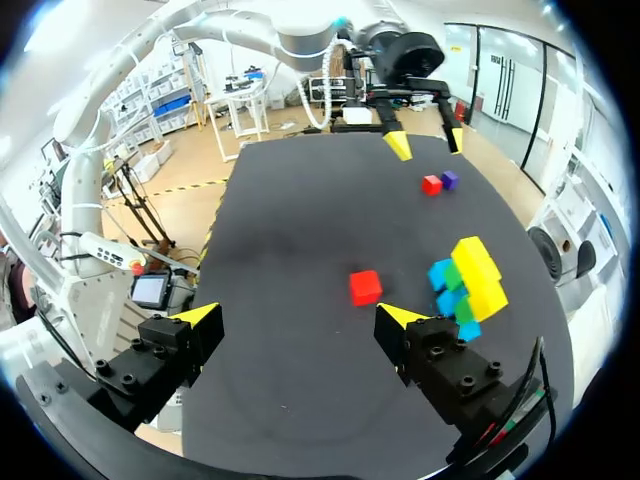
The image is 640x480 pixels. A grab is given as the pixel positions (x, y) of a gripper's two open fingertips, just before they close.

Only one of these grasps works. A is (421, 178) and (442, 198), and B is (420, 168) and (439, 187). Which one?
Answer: A

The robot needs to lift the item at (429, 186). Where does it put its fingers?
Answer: [[418, 182], [443, 193]]

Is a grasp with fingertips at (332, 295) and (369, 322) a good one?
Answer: No

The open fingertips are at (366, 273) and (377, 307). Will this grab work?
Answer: Yes

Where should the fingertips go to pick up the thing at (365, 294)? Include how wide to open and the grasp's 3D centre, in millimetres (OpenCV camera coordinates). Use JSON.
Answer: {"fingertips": [[341, 295], [382, 288]], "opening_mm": 53, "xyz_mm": [69, 73, 248]}

